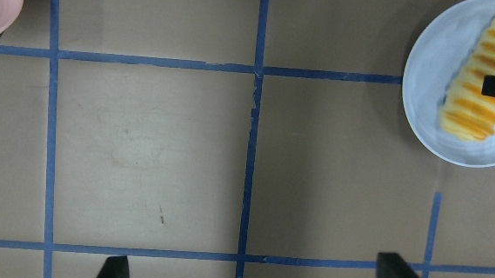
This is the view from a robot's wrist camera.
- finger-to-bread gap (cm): 40.0
